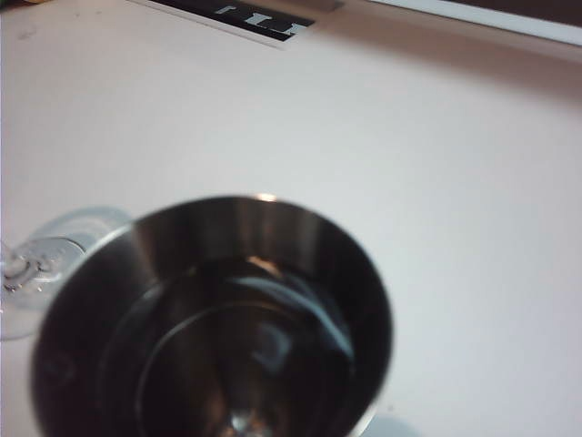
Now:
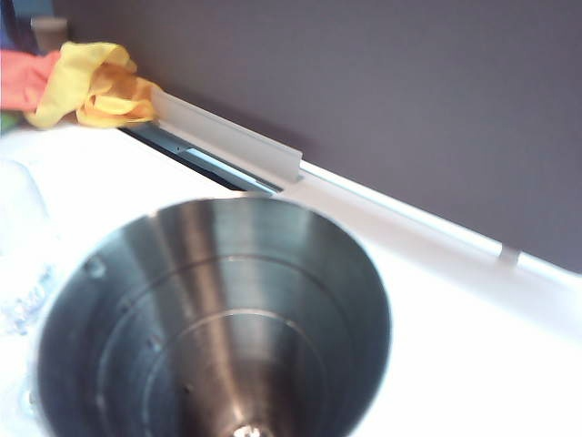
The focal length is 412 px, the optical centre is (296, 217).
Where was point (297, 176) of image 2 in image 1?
[334, 3]
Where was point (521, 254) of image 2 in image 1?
out of view
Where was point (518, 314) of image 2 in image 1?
out of view
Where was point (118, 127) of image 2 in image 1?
out of view
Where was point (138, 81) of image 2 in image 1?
out of view
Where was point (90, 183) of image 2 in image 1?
[83, 47]
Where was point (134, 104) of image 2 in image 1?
out of view
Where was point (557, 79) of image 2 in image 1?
out of view
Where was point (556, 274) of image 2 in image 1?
out of view
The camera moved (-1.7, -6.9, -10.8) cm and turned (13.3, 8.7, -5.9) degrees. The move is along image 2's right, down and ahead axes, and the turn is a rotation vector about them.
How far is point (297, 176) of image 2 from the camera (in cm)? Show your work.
Same point in image 1: (334, 3)
Lens distortion: small
Without the rotation = (334, 3) rotated by (-13.3, -8.7, 5.9) degrees = (286, 115)
Disparity in y = 115 - 176 = -61 px
Pixels from centre = 115 - 217 = -102 px
Depth = (focal length · move down - pixels from centre · move ahead) / disparity = (412 · (-6.9) - (-102) · (-10.8)) / (-61) = (-2842.8 - 1101.6) / (-61) = -3944.4 / (-61) = 64.7 cm
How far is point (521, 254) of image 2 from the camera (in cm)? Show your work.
Same point in image 1: out of view, so can't triangulate
Estimated depth ≈ 53.2 cm
